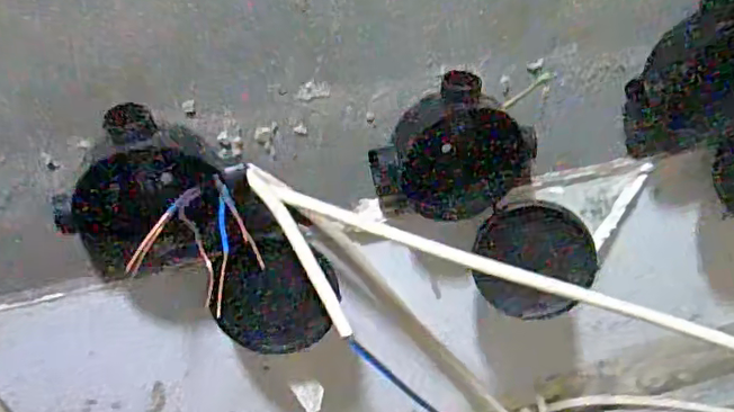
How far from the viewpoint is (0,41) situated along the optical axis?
321 mm

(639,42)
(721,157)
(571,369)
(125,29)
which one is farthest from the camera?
(571,369)

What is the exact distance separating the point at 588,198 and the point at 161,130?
12.62 inches

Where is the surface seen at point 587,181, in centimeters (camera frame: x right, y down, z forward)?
(17.0, -1.9, 48.9)

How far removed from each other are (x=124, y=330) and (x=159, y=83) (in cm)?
19.1

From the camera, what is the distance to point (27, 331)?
1.393ft

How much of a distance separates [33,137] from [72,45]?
0.061 meters

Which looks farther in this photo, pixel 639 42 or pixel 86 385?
pixel 86 385

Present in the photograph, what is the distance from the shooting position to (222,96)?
0.366 m

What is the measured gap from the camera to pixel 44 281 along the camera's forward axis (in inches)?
15.97

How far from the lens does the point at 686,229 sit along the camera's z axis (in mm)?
548

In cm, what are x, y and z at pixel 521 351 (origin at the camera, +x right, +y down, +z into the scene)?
(14.3, 13.5, 58.5)

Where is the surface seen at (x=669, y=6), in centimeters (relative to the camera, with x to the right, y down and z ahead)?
(19.3, -12.8, 40.4)

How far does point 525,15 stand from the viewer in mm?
386

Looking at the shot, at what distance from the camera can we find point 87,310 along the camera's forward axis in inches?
16.85

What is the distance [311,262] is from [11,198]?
17.9cm

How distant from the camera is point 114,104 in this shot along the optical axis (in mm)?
345

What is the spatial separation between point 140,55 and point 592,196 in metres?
0.342

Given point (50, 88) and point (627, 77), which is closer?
point (50, 88)

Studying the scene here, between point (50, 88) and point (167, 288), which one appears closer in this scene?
point (50, 88)

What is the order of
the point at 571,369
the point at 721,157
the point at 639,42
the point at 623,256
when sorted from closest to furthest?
the point at 639,42 < the point at 721,157 < the point at 623,256 < the point at 571,369

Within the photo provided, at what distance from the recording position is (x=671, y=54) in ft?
1.391

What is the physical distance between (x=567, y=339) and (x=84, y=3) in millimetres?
489
